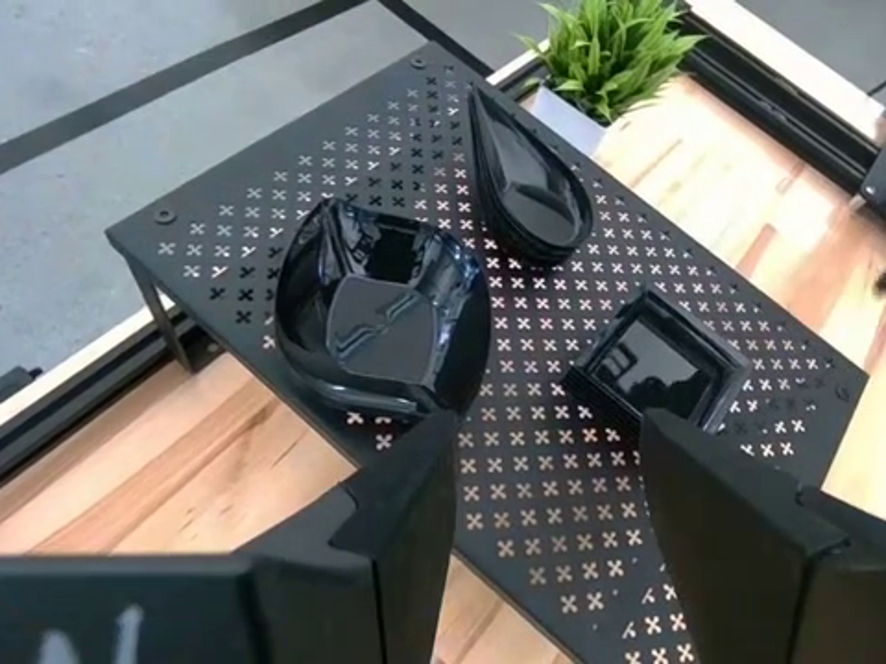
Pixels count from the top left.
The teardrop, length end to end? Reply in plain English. Physically, the teardrop is about 7.2 cm in length.
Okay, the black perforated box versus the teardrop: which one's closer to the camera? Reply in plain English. Of the black perforated box and the teardrop, the one in front from the camera's view is the black perforated box.
